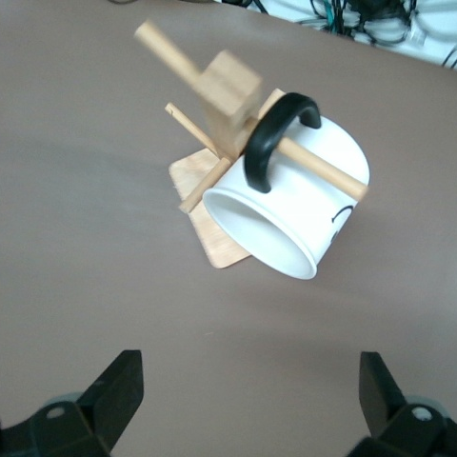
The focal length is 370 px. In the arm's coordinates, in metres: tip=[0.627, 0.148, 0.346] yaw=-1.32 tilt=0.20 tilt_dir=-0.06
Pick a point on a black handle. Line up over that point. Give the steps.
Black handle: at (293, 105)
Where the gripper would land: (252, 303)
Offset right in the image ≈ 0.026 m
Offset up in the image ≈ 0.138 m
Image right, in the arm's axes = (cos(yaw), sin(yaw)) = (cos(-1.32), sin(-1.32)) = (0.248, -0.969)
Image up, in the arm's axes = (-sin(yaw), cos(yaw)) = (0.969, 0.248)
Move = offset right * image right + offset up * image up = 0.026 * (0.248, -0.969) + 0.138 * (0.969, 0.248) = (0.140, 0.009) m
Target = tip + move = (0.627, 0.148) + (0.140, 0.009) = (0.767, 0.157) m
Length of the move = sqrt(0.140^2 + 0.009^2) = 0.140 m
Lined up already (within 0.02 m)? 0.140 >= 0.02, so no
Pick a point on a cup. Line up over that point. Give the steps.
Cup: at (285, 214)
Where the gripper would land: (252, 303)
Offset right in the image ≈ 0.021 m
Offset up in the image ≈ 0.078 m
Image right, in the arm's axes = (cos(yaw), sin(yaw)) = (cos(-1.32), sin(-1.32)) = (0.248, -0.969)
Image up, in the arm's axes = (-sin(yaw), cos(yaw)) = (0.969, 0.248)
Move = offset right * image right + offset up * image up = 0.021 * (0.248, -0.969) + 0.078 * (0.969, 0.248) = (0.081, -0.001) m
Target = tip + move = (0.627, 0.148) + (0.081, -0.001) = (0.708, 0.147) m
Length of the move = sqrt(0.081^2 + (-0.001)^2) = 0.081 m
Lined up already (within 0.02 m)? 0.081 >= 0.02, so no
